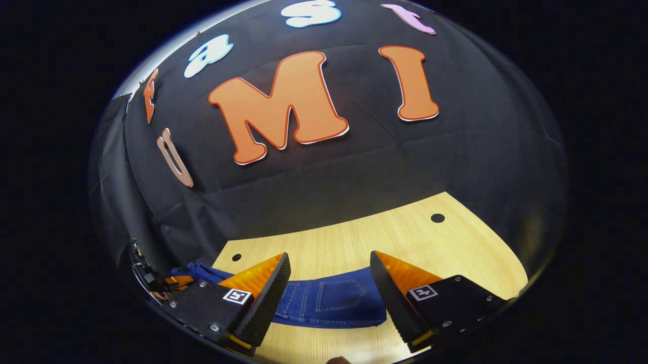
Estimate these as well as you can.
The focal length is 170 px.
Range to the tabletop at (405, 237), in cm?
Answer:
about 48 cm
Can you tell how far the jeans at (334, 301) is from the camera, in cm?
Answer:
about 30 cm
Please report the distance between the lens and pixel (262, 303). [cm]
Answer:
about 7 cm
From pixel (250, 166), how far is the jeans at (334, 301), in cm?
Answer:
about 50 cm
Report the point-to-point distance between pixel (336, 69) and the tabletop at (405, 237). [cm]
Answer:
about 62 cm
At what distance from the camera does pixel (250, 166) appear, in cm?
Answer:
about 47 cm
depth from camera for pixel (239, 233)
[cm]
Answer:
about 68 cm
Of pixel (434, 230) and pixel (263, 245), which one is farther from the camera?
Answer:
pixel (263, 245)
